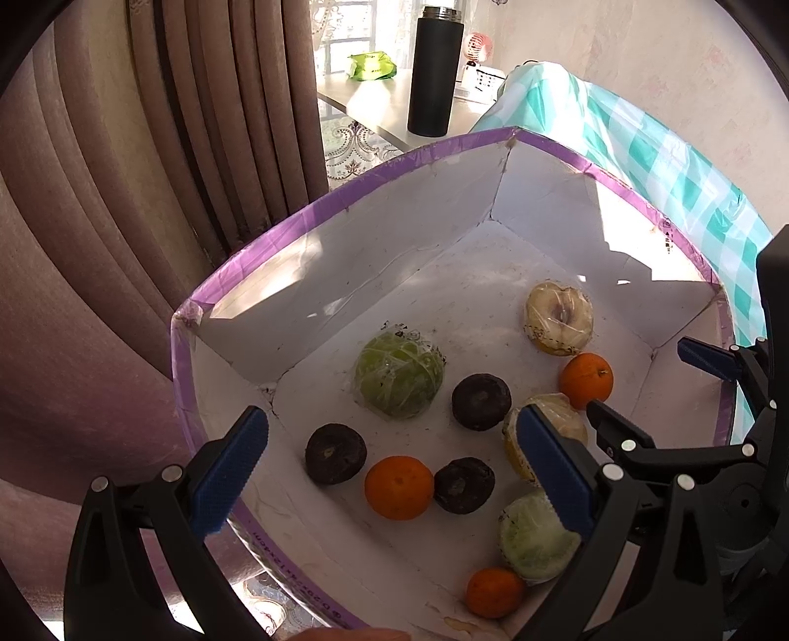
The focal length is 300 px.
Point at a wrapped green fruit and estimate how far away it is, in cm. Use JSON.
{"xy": [400, 375], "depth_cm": 19.1}
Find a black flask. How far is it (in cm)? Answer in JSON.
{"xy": [434, 74], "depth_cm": 31.8}
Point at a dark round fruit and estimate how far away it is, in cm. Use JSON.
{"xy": [336, 454], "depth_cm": 17.5}
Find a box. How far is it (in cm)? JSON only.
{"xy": [316, 212], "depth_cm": 15.5}
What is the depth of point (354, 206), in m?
0.174
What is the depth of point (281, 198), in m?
0.670
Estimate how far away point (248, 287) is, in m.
0.147
